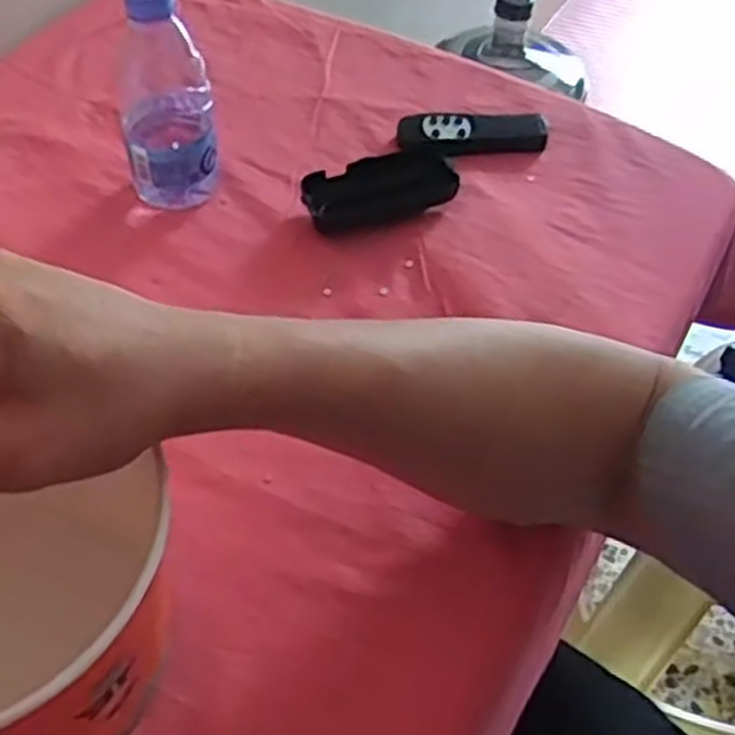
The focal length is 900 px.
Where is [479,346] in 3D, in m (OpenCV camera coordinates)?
(0.052, -0.010, 0.422)

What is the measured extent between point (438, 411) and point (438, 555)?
0.118 metres

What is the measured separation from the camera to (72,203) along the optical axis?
2.090ft

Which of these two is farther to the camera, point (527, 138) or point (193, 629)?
point (527, 138)

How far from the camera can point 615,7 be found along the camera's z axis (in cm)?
226.5

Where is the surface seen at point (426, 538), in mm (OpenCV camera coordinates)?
(32, 93, 501)

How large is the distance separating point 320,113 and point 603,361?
36.7cm

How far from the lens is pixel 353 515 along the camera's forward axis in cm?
51.1

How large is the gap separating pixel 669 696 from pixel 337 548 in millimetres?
840

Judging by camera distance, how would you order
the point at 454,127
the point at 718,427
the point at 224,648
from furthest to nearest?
the point at 454,127 > the point at 224,648 > the point at 718,427

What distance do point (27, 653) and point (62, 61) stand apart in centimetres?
49.3

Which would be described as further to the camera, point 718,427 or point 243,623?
point 243,623

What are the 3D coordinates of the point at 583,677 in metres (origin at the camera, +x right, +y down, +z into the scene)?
(0.161, 0.232, 0.702)

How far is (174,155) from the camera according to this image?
0.602m

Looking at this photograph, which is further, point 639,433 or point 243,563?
point 243,563

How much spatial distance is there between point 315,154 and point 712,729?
29.36 inches

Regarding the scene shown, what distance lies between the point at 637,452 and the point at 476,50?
1.098m

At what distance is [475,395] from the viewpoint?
0.416m

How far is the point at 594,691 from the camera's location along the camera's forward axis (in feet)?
2.277

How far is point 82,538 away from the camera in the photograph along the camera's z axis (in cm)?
47.5

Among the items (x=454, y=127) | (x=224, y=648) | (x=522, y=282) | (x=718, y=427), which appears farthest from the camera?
(x=454, y=127)

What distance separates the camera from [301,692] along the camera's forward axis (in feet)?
1.487

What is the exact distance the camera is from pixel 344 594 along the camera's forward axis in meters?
0.481
